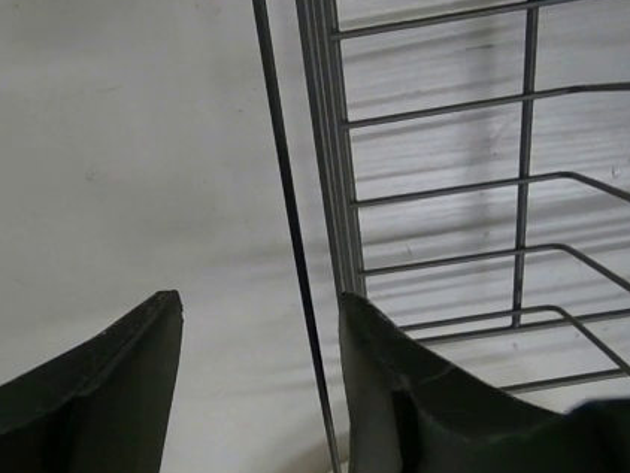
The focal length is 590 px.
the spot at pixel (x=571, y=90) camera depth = 8.8 in.
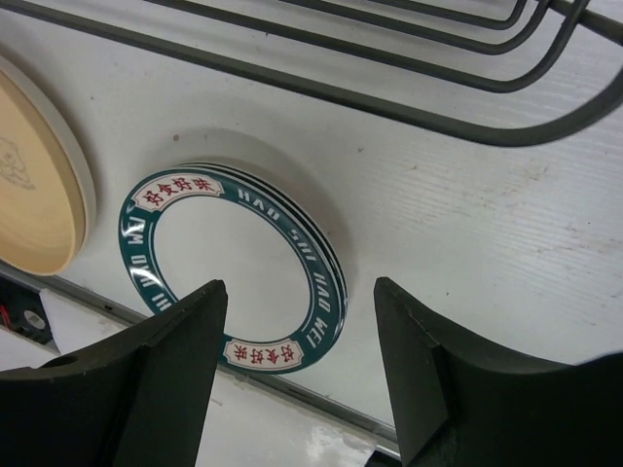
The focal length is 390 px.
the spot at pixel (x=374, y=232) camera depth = 9.6 in.
